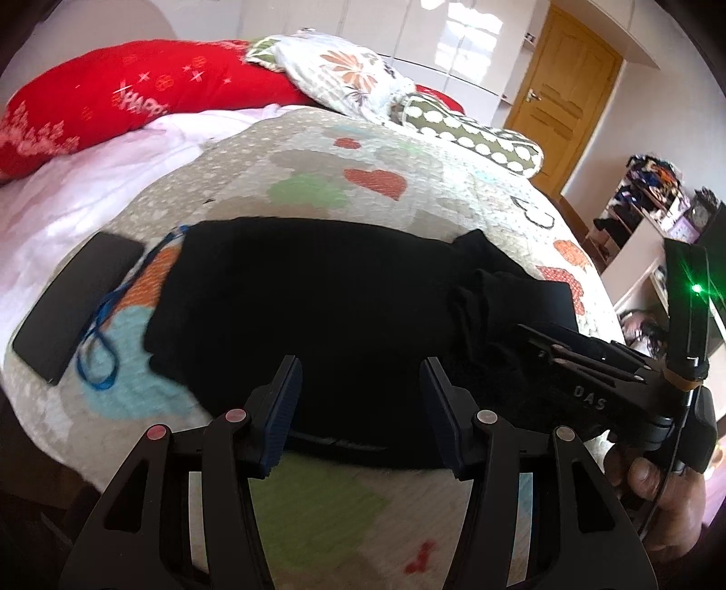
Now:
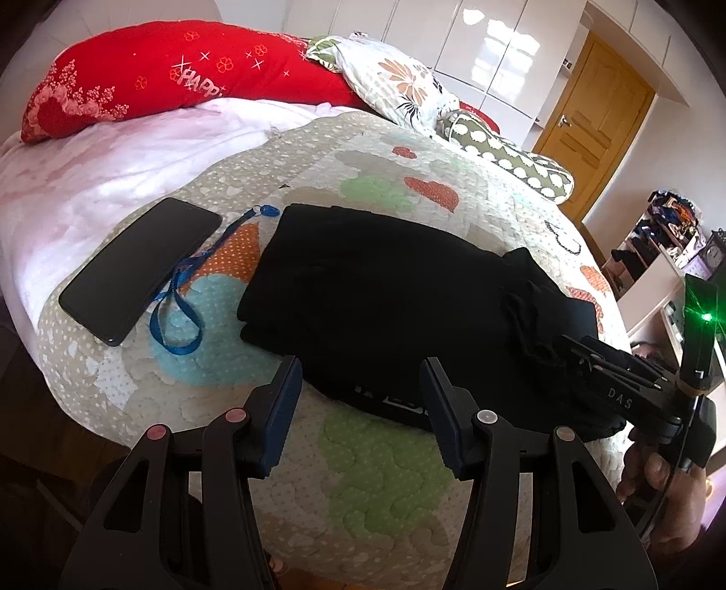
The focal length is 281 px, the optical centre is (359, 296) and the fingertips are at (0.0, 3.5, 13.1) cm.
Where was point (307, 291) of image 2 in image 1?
[199, 317]
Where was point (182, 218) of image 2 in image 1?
[108, 251]
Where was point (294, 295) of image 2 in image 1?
[187, 323]
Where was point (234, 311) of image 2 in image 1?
[142, 343]
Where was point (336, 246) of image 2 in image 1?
[233, 263]
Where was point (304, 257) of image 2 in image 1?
[199, 280]
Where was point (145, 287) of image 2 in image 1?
[76, 326]
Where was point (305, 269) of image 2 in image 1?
[198, 293]
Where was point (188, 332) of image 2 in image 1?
[107, 368]
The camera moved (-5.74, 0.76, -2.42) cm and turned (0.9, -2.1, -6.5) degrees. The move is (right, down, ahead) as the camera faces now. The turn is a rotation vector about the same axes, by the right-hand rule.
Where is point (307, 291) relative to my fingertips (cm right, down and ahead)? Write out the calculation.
In image 1: (199, 317)
Lens distortion: too large to triangulate
Depth by eye ≈ 17.3 cm
Right of the camera = (x − centre x) × depth ÷ focal length = (307 − 359) × 17.3 ÷ 281 = -3.2 cm
Down from the camera = (y − centre y) × depth ÷ focal length = (291 − 296) × 17.3 ÷ 281 = -0.3 cm
From the fingertips = (right, down, depth) − fingertips = (-3.2, -0.3, 17.3) − (0.0, 3.5, 13.1) = (-3.2, -3.8, 4.2) cm
Between the fingers? no
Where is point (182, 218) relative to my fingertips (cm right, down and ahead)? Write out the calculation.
In image 1: (108, 251)
Lens distortion: too large to triangulate
Depth by eye ≈ 21.5 cm
Right of the camera ≈ -16.3 cm
Down from the camera ≈ -7.2 cm
From the fingertips = (right, down, depth) − fingertips = (-16.3, -7.2, 21.5) − (0.0, 3.5, 13.1) = (-16.3, -10.7, 8.4) cm
Between the fingers? no
